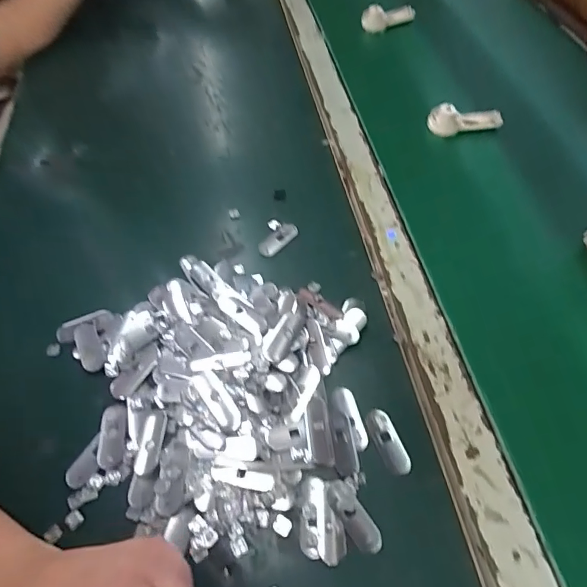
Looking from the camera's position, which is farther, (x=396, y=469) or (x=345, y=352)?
(x=345, y=352)

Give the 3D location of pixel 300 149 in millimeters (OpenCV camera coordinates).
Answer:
(9, -188, 591)

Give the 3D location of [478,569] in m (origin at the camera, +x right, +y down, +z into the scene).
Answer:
(0.123, 0.184, 0.308)

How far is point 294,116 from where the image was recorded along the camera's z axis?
603 mm

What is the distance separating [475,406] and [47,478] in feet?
1.085

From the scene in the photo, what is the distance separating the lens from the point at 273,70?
25.18 inches

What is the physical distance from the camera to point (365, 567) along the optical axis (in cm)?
30.9

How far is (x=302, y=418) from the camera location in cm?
36.7

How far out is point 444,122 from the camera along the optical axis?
1.848 feet

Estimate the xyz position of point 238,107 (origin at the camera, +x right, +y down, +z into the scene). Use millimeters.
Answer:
(-72, -246, 601)

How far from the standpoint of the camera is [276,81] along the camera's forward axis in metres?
0.622

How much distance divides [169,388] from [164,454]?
5.1 cm

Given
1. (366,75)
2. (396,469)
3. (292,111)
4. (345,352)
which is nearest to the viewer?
(396,469)

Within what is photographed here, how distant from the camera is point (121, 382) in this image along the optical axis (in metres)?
0.390

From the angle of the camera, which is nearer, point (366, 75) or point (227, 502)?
point (227, 502)

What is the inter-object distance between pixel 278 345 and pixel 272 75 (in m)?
0.427

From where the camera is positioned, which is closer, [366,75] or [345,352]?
[345,352]

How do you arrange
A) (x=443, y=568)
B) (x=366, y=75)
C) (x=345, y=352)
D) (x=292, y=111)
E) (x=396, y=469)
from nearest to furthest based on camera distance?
(x=443, y=568)
(x=396, y=469)
(x=345, y=352)
(x=292, y=111)
(x=366, y=75)

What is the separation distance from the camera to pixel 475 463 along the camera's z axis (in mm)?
345

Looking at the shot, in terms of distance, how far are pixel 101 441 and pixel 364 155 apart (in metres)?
0.403

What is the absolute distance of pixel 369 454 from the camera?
35.3 cm

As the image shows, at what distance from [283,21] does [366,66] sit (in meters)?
0.174

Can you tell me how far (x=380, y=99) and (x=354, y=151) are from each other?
0.398 m
